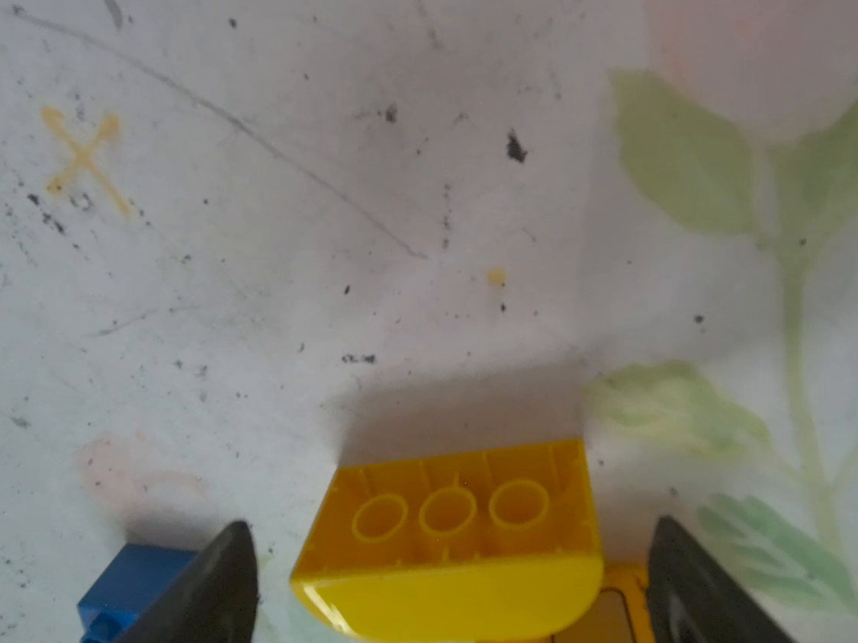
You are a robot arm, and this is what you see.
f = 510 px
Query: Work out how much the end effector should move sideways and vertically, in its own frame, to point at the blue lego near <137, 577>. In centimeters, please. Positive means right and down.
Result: -8.9, 5.3
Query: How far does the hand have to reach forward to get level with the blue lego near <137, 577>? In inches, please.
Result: 1.1
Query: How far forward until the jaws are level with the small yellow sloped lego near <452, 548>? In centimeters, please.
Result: 0.5
